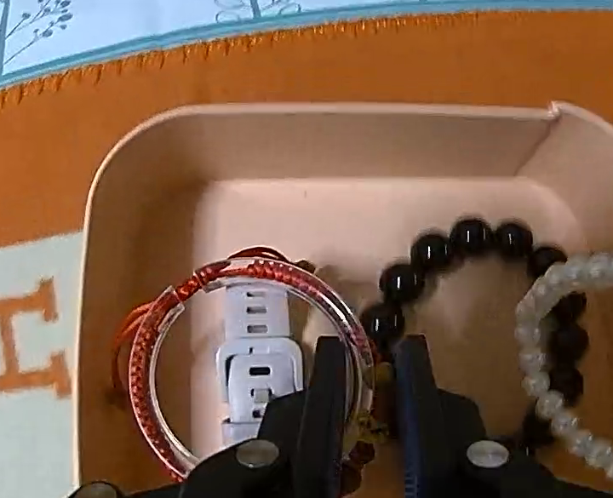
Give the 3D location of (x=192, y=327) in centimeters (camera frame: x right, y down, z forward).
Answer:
(-3.8, 2.6, 17.2)

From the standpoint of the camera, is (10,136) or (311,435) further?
(10,136)

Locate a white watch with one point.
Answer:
(257, 360)

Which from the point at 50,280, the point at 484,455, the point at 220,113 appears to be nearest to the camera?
the point at 484,455

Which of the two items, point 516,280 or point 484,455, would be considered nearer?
point 484,455

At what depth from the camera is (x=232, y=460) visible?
0.080 m

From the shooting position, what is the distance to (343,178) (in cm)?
18.9

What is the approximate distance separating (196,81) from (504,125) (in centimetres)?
12.4

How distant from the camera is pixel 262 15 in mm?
222

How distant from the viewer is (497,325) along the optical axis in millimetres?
175

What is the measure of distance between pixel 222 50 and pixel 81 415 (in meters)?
0.156

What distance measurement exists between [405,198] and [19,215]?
15.1 cm

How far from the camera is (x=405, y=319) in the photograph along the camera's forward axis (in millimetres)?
175

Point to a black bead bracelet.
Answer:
[466, 241]

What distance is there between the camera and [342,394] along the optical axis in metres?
0.102

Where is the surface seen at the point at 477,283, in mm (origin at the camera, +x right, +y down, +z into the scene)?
(61, 13, 180)

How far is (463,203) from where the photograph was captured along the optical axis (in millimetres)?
191

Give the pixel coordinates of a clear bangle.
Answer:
(161, 323)

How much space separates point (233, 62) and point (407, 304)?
0.122 m

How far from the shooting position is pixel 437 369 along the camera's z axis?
170 mm

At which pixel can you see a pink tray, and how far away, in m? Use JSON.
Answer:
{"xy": [329, 139], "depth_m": 0.166}
